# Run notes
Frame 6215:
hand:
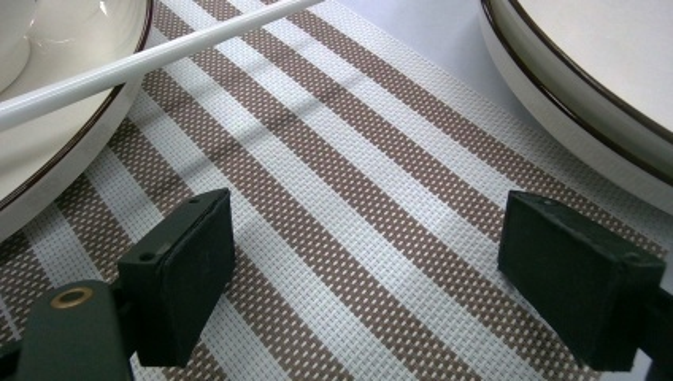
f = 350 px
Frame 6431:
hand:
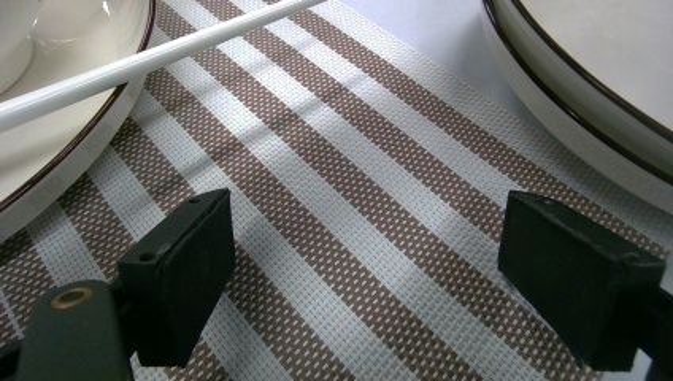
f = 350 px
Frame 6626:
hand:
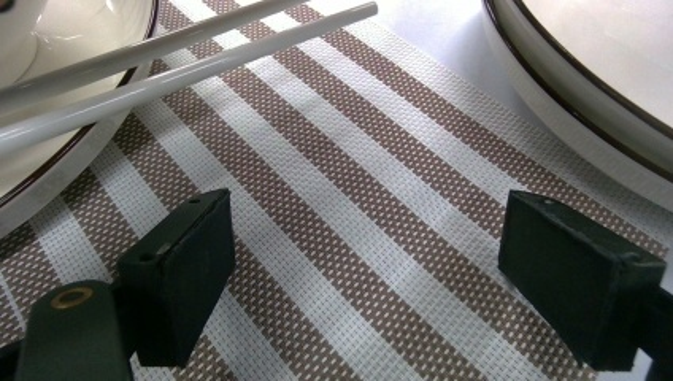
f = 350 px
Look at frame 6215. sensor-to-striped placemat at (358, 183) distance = 11.3 cm
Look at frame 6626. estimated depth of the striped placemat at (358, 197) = 11.1 cm
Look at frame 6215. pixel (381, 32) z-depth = 15.0 cm
